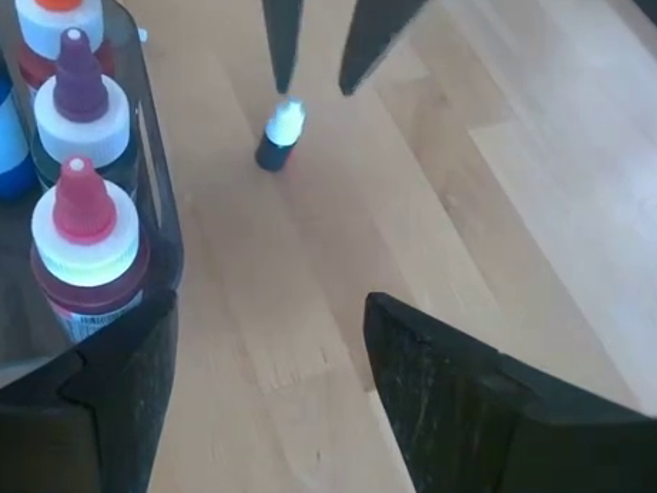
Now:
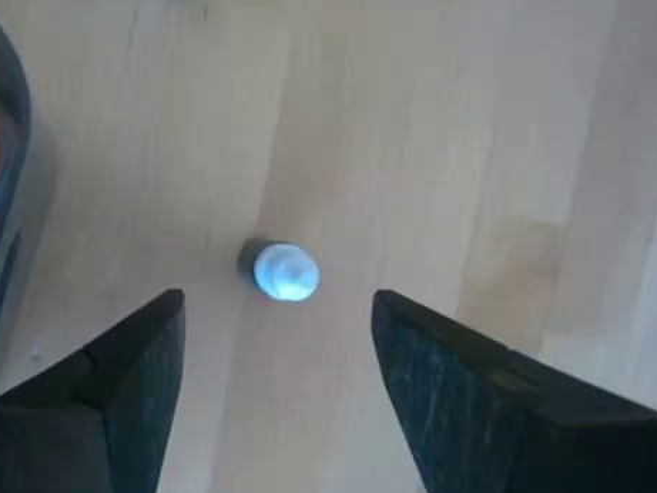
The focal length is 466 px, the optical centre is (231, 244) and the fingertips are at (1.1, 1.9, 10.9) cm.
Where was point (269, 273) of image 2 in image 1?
[274, 127]
